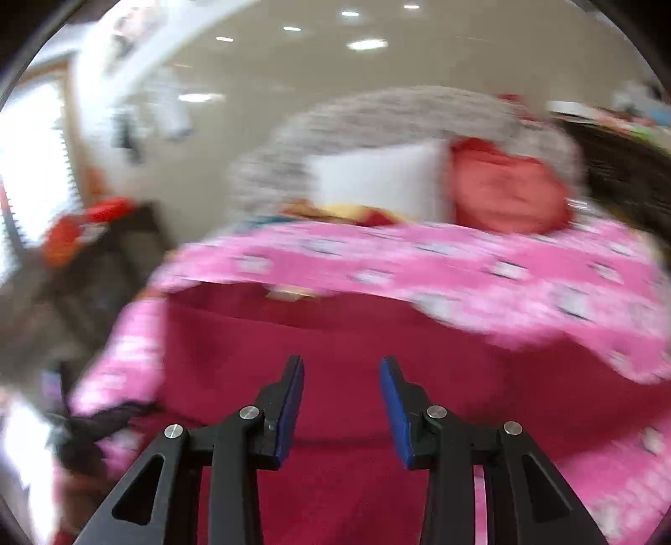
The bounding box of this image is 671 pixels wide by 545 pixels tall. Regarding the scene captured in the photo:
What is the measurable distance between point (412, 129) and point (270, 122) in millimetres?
663

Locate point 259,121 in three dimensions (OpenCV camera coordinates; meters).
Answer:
(-0.355, -0.809, 0.956)

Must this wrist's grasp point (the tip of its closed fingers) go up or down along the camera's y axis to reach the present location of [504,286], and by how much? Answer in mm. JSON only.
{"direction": "up", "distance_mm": 49}

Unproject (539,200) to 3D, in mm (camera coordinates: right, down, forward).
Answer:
(520, -248, 478)

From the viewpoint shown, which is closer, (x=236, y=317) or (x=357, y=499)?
(x=357, y=499)

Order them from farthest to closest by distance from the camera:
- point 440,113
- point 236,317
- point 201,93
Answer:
point 201,93 → point 440,113 → point 236,317

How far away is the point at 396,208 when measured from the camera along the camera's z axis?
25.22 inches

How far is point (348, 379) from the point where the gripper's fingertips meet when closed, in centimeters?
9.8

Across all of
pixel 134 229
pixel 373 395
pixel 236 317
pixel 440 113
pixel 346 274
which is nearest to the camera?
pixel 373 395

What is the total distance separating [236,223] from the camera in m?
1.013

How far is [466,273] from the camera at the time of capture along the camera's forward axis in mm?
309

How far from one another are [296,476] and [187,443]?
151 mm

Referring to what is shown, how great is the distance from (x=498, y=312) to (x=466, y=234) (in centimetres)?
21.2

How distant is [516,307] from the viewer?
24.3cm

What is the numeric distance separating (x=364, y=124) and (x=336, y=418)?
825mm

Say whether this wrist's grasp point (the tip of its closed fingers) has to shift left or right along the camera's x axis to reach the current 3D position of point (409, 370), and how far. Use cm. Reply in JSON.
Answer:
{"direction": "right", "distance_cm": 5.9}

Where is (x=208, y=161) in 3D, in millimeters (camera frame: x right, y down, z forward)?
(-701, -742, 1145)

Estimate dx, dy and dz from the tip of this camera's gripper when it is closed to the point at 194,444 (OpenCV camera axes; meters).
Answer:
(-0.046, 0.010, -0.066)

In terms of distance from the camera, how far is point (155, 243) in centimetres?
164.0

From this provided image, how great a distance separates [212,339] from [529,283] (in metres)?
0.395

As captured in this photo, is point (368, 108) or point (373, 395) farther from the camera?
point (368, 108)

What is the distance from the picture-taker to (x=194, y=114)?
97.6 cm

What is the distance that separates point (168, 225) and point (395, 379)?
1950mm

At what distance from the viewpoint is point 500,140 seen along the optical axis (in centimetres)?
58.4

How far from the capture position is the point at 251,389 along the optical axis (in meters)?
0.245

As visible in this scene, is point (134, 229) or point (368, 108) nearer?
point (368, 108)

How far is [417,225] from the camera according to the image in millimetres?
477
